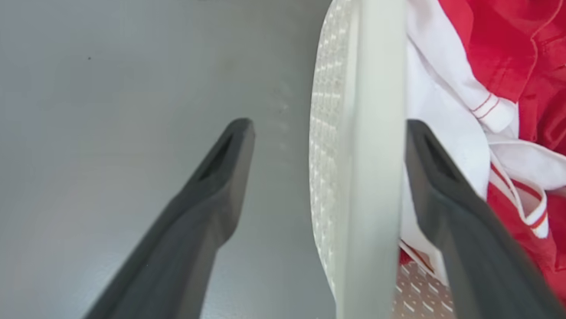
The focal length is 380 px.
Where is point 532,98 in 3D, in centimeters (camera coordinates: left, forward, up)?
(-13.3, 18.6, 3.2)

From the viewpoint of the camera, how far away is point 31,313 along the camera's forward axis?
0.251 m

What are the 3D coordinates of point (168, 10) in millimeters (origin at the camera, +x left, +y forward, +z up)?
(72, 232, 94)

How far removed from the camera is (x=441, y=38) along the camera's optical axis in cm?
16.0

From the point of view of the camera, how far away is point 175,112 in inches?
9.70

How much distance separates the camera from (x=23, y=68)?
0.752ft

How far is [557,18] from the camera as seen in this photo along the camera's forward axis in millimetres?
171

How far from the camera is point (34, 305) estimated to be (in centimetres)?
25.1

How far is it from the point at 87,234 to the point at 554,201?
267mm

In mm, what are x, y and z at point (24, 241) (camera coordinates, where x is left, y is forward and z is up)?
(159, 247, -49)

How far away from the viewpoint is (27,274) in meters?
0.251

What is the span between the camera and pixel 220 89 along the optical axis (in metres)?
0.242

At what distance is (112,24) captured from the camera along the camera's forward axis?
0.773ft
